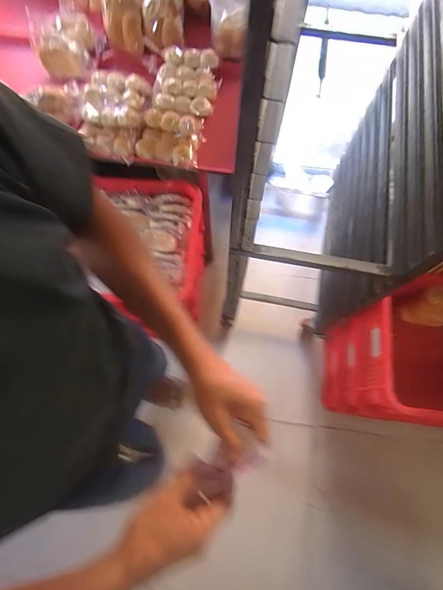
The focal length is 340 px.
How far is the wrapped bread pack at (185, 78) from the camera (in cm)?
74.8
